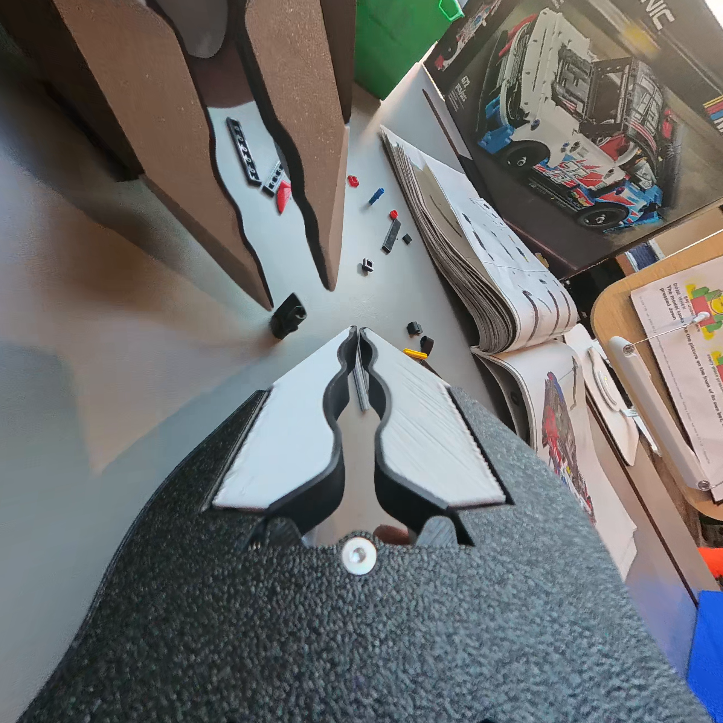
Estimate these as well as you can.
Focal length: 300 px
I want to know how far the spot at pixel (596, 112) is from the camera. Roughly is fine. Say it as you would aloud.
Four hundred four millimetres

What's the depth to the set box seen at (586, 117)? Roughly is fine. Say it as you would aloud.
Four hundred twelve millimetres

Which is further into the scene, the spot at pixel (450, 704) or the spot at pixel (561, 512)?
The spot at pixel (561, 512)

